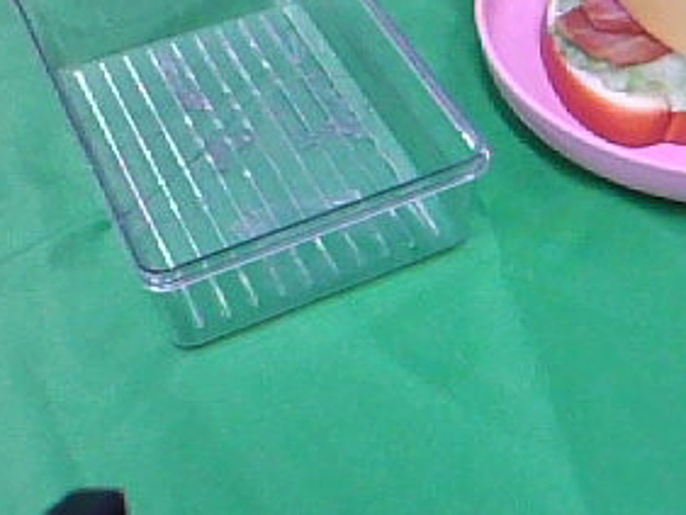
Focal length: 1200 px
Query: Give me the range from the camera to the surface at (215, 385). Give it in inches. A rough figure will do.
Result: 17
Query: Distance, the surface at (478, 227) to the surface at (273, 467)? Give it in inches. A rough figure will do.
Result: 5
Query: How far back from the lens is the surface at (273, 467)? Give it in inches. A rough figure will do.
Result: 16
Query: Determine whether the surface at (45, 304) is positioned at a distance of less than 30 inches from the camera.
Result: yes
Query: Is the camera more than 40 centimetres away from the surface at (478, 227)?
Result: yes
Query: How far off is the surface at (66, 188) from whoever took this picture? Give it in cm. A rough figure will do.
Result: 50
